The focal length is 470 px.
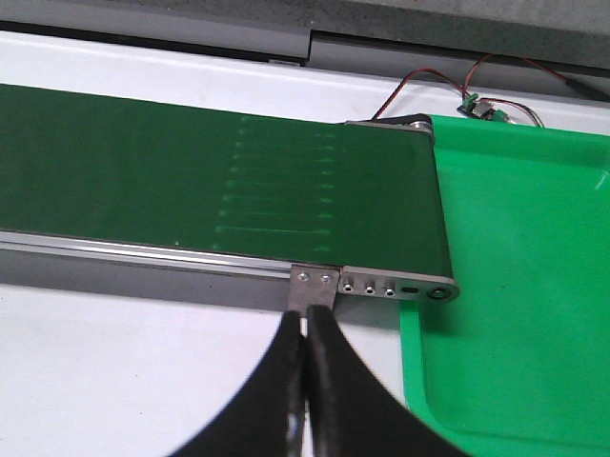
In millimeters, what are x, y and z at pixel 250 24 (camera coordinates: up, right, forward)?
(222, -59, 541)

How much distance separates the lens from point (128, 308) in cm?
35.4

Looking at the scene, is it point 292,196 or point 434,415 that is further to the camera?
point 292,196

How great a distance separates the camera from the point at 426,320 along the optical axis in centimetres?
36.4

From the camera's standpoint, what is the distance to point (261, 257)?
312 mm

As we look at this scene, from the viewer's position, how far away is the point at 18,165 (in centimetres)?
34.2

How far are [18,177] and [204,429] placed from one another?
331 mm

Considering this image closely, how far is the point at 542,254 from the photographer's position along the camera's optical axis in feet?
1.357

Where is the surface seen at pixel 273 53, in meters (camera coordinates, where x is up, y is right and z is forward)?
(0.200, -0.035, 0.574)

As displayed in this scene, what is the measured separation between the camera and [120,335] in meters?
0.341

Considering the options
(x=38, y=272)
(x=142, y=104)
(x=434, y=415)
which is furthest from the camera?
(x=142, y=104)

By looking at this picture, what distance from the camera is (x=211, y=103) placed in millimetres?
517

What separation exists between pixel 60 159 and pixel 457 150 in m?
0.366

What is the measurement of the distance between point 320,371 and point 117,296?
31.3 centimetres

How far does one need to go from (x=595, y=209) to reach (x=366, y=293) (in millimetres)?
281

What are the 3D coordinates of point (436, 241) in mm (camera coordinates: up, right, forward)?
(-17, 94, 330)

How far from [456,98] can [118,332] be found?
0.441 m

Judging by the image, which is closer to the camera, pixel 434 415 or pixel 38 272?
pixel 434 415

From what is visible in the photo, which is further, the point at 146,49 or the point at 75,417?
the point at 146,49

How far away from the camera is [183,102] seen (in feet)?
1.686

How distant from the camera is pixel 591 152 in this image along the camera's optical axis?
1.572ft

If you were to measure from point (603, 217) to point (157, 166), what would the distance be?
0.407 metres

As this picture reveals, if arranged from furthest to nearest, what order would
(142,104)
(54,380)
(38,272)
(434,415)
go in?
1. (142,104)
2. (38,272)
3. (54,380)
4. (434,415)
